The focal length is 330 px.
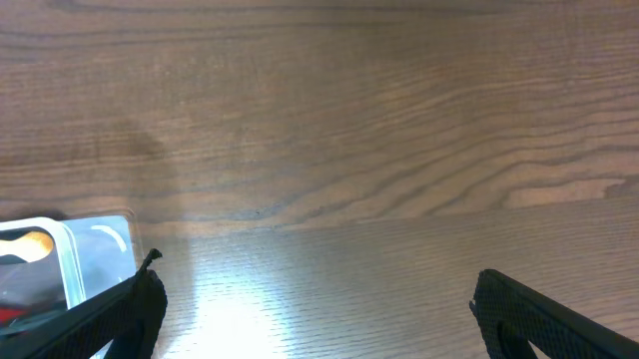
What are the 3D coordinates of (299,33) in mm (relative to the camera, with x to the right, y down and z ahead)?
(-17, -141, 315)

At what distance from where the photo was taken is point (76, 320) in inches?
2.50

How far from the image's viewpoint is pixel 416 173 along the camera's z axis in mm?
318

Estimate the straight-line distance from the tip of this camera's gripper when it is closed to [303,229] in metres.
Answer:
0.224

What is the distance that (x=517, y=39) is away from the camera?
0.316m

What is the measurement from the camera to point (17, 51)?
1.029 feet

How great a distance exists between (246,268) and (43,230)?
0.194 meters

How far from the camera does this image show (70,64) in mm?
314

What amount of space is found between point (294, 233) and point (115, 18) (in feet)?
0.898

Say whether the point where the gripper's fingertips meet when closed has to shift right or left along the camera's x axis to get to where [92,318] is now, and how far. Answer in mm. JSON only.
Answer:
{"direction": "left", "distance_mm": 46}

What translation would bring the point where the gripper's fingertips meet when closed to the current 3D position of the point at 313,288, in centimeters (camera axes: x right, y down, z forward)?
(-0.3, 7.4, 22.4)

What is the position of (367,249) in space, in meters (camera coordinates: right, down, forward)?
(0.050, 0.070, 0.319)

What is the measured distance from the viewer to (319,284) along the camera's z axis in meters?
0.319

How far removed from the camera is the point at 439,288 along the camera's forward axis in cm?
31.9

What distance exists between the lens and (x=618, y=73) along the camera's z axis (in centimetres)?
31.7

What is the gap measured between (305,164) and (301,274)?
10.9 cm

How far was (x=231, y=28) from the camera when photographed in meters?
0.314

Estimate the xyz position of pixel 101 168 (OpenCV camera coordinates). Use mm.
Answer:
(-212, -10, 317)

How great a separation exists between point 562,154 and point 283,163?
0.277m

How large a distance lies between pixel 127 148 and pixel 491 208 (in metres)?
0.364

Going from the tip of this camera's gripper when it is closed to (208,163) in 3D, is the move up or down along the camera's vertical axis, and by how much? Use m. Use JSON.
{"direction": "up", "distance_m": 0.050}

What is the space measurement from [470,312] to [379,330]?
9.2 cm
